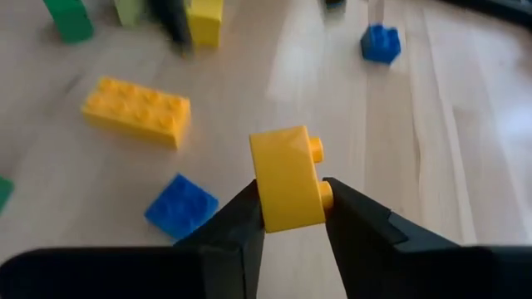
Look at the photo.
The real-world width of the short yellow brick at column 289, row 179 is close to 0.019 meters.
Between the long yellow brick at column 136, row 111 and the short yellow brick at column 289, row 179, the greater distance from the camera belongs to the long yellow brick.
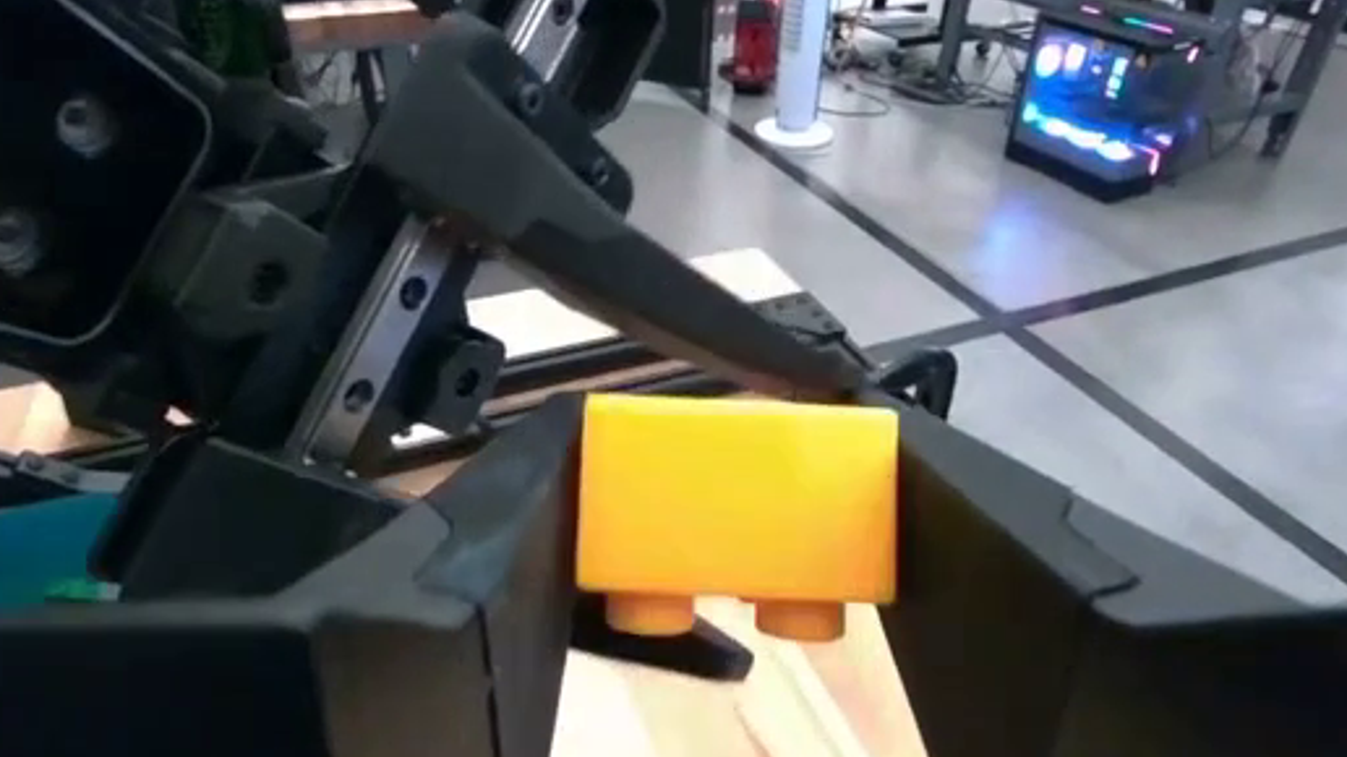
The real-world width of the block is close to 0.020 meters.
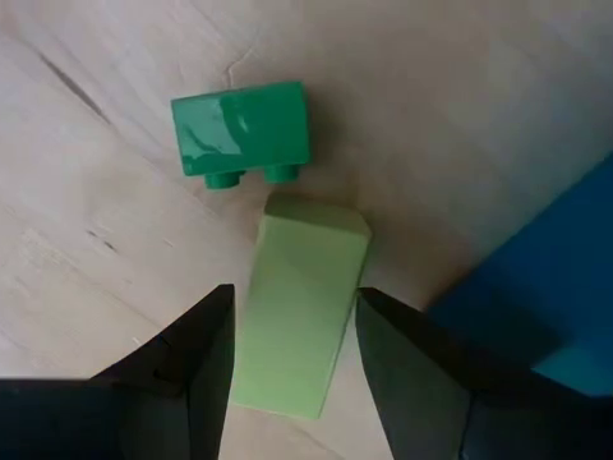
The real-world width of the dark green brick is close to 0.020 meters.
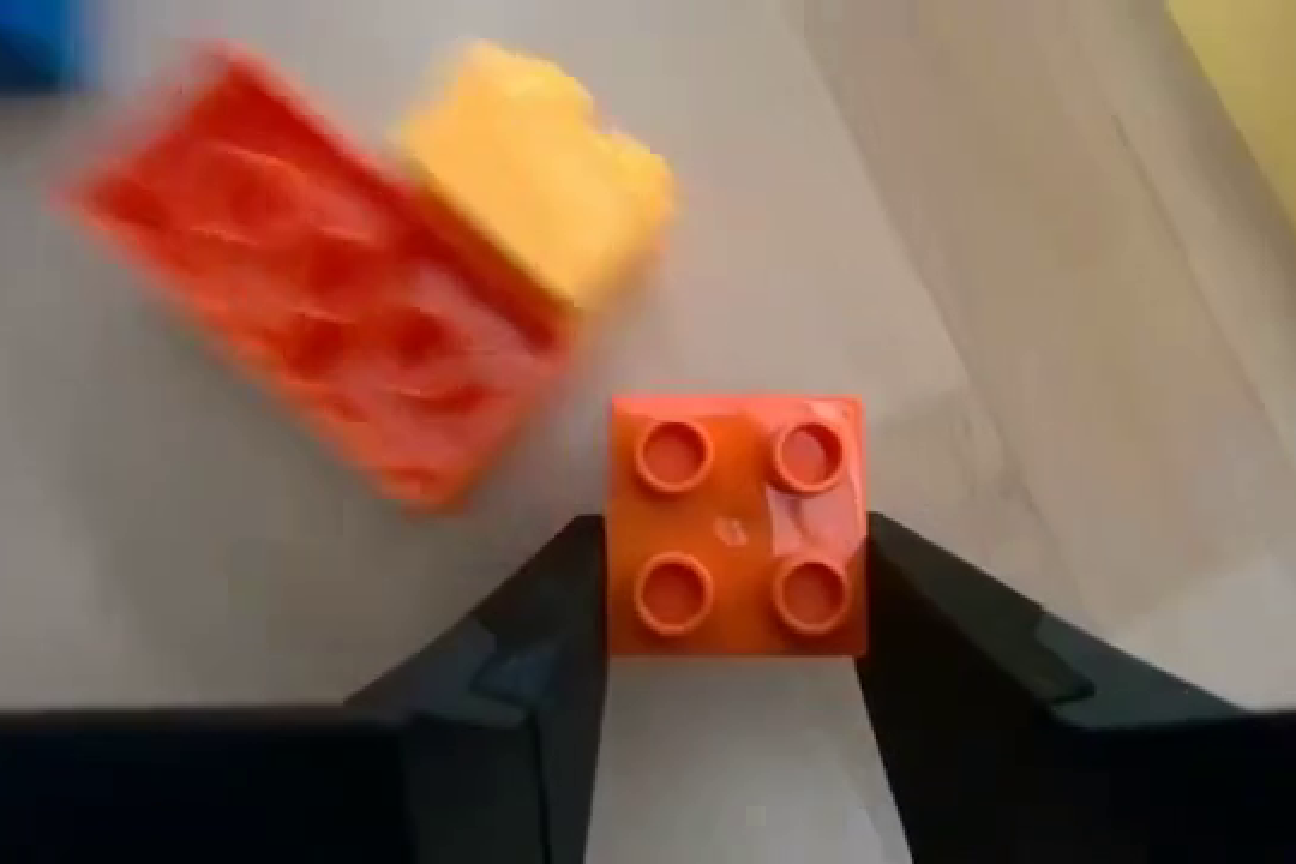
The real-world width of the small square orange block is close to 0.031 meters.
